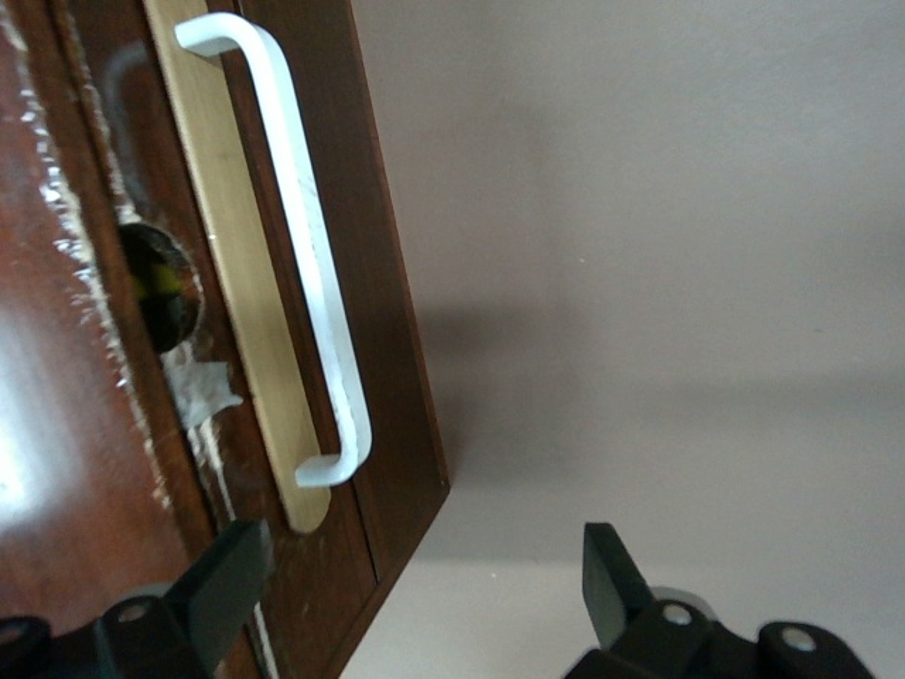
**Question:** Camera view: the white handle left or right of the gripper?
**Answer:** left

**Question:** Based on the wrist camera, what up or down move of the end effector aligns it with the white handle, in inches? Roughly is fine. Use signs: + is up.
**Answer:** 6

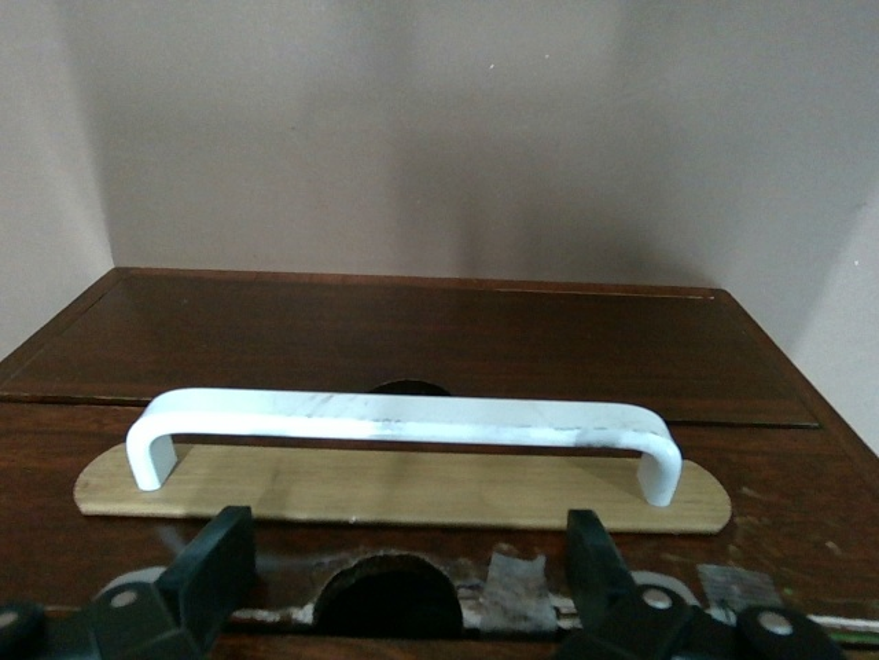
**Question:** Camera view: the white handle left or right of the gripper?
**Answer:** right

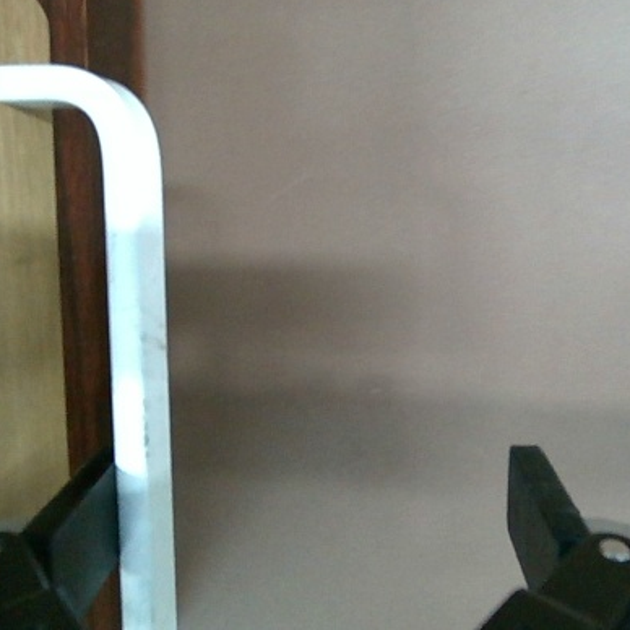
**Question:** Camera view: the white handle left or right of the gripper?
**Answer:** left

